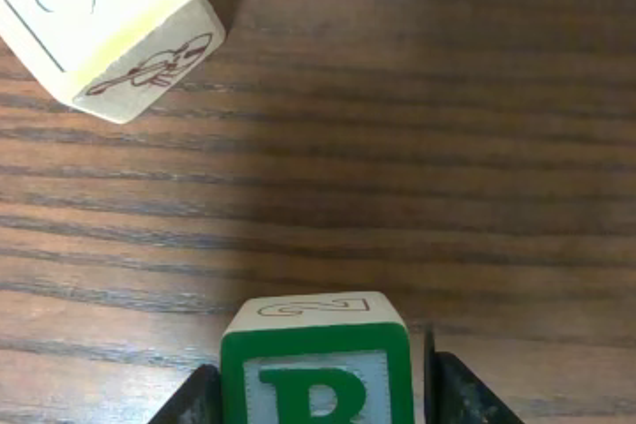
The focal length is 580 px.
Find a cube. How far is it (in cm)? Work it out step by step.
Location: (315, 361)
Endpoints: (225, 409), (410, 398)
Apparent size = sqrt((410 - 225)^2 + (409 - 398)^2) = 185 px
Real size ≈ 2.8 cm
Depth = focal length * real size / apparent size = 580 * 2.8 / 185 = 8.8 cm
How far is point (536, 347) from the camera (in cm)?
12.0
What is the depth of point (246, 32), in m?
0.121
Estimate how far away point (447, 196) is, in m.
0.120
